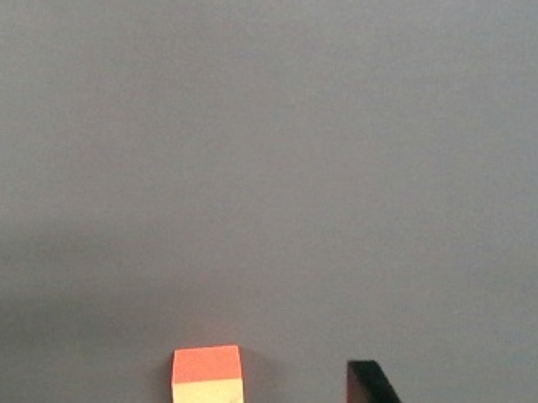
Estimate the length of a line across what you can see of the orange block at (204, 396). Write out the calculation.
Actual size ≈ 6.0 cm
Edge pixels: (173, 399), (242, 394)
Size in pixels = sqrt((242 - 173)^2 + (399 - 394)^2) = 69 px
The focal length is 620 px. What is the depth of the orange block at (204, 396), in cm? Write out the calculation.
Distance from the camera = focal length * actual size / size in pixels = 620 * 6.0 / 69 = 53.9 cm
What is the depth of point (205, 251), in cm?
56.4
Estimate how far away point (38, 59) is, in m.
0.54
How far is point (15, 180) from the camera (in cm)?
55.4
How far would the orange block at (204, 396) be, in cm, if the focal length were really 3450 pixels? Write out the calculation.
Distance from the camera = focal length * actual size / size in pixels = 3450 * 6.0 / 69 = 300.0 cm
